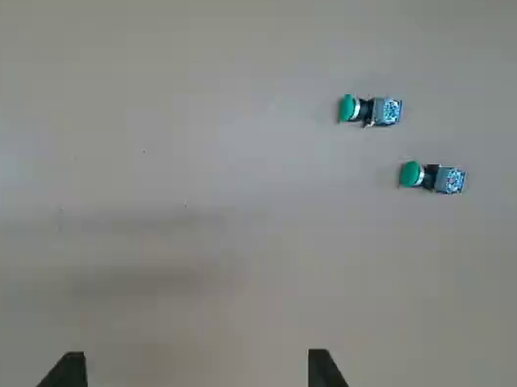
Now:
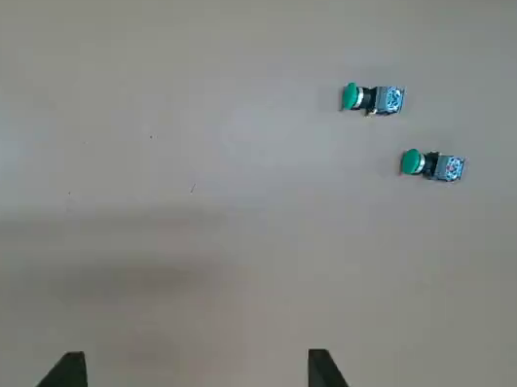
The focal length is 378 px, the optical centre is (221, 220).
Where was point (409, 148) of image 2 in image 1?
[408, 160]
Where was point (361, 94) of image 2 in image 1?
[358, 106]
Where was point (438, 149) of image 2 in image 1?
[438, 161]
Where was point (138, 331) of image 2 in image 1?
[133, 348]
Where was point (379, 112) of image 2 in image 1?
[376, 124]
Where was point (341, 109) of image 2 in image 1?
[337, 121]
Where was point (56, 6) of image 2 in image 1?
[47, 20]
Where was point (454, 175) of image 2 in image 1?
[454, 187]
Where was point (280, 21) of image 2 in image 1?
[275, 33]
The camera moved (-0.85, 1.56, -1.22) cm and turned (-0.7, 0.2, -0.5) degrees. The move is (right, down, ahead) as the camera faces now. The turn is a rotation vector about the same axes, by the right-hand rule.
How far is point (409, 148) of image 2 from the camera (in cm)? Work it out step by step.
Same point in image 1: (408, 160)
Lens distortion: small
Corrected for the turn = (408, 160) rotated by (0.7, -0.2, 0.5) degrees = (407, 157)
Disparity in y = 157 - 148 = 9 px, too small to triangulate
Estimated depth ≈ 57.3 cm
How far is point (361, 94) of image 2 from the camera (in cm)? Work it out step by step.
Same point in image 1: (358, 106)
Lens distortion: small
Corrected for the turn = (358, 106) rotated by (0.7, -0.2, 0.5) degrees = (358, 102)
Disparity in y = 102 - 94 = 8 px, too small to triangulate
Estimated depth ≈ 54.3 cm
